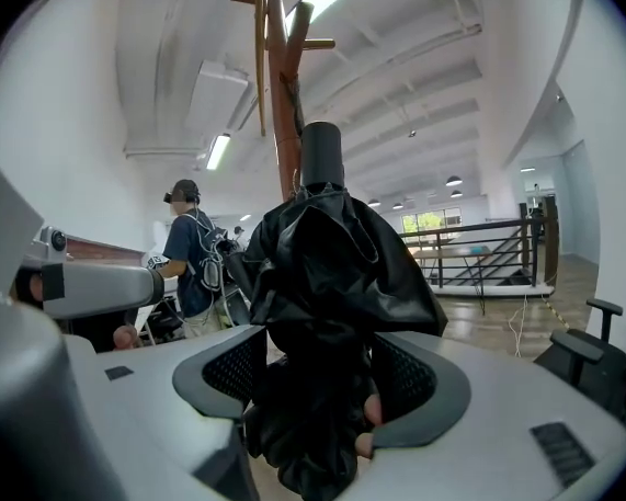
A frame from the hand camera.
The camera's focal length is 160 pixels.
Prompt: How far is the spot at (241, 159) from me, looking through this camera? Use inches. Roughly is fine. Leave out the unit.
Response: 136

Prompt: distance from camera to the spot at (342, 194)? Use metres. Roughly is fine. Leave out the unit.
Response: 0.10

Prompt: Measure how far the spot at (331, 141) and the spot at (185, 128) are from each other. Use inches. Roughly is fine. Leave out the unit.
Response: 102

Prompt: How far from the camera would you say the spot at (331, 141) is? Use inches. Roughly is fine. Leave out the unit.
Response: 4

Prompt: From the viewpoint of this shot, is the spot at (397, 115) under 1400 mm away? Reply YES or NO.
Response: NO

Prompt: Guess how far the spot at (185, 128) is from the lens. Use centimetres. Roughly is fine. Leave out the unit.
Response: 151

